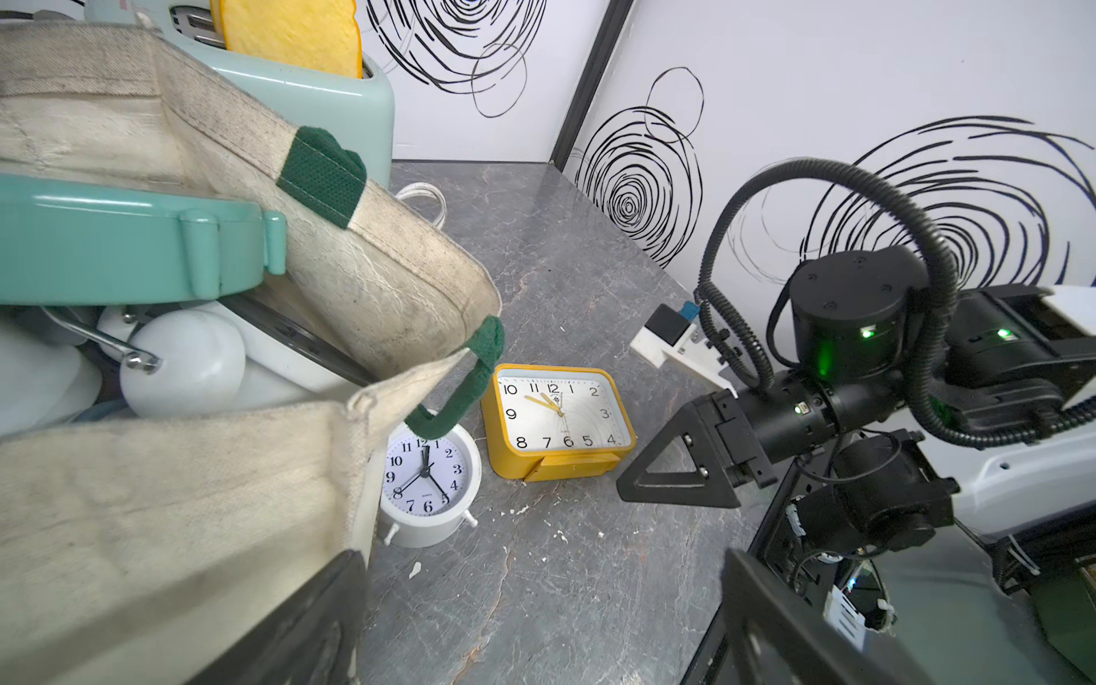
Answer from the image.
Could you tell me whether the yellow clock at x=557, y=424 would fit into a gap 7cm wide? Nope
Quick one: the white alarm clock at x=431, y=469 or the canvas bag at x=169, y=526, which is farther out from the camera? white alarm clock
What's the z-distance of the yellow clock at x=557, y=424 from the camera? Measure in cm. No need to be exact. 38
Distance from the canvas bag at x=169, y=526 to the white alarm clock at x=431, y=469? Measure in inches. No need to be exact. 8
